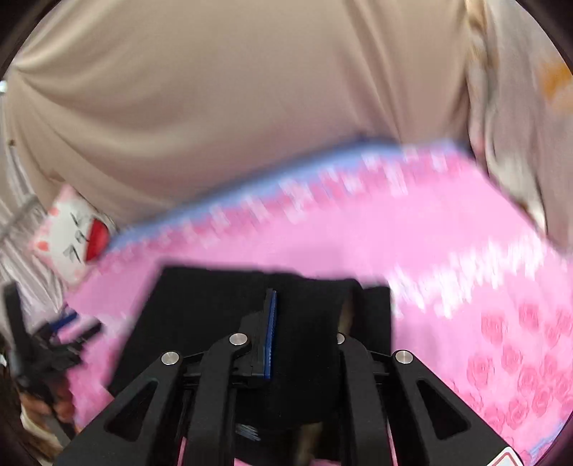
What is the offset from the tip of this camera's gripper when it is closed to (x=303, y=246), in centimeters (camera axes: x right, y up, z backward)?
(2.0, 3.1, -17.6)

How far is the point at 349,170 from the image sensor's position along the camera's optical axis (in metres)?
0.410

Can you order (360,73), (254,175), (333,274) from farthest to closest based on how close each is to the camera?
(254,175) > (360,73) > (333,274)

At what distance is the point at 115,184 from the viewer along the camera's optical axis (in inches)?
20.25

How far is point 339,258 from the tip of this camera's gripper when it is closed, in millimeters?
153

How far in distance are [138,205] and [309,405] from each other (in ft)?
2.433

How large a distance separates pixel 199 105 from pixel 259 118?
0.128m

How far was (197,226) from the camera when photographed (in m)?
0.460

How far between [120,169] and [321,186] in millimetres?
546

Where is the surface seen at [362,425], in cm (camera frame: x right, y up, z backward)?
(1.9, -4.8, -4.0)

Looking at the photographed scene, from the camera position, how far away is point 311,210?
35.8 cm

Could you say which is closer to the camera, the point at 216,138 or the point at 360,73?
the point at 360,73

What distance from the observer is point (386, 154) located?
411 millimetres

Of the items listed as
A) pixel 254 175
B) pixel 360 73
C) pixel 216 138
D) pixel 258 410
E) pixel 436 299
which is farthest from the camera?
pixel 254 175

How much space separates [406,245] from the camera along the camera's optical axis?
248 millimetres

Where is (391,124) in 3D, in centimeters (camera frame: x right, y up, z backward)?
(23.6, 26.9, -41.1)

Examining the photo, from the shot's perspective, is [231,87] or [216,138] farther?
[216,138]

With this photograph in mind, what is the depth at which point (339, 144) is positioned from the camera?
1.550 feet

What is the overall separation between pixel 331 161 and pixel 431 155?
0.727ft

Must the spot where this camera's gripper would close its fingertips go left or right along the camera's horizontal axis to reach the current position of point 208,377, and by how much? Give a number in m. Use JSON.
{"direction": "left", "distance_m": 0.027}

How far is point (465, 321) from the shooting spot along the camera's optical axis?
0.501 feet

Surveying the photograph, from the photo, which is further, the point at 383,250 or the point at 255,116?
the point at 255,116

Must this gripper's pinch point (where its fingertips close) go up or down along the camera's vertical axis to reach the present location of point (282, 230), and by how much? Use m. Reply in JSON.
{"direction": "up", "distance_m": 0.056}

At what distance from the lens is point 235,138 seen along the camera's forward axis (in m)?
0.432

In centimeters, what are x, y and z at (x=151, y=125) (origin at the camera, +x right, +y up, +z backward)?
(-30.4, 25.8, -37.0)

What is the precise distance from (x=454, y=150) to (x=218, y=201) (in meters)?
0.565

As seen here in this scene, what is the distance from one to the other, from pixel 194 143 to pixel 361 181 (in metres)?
0.364
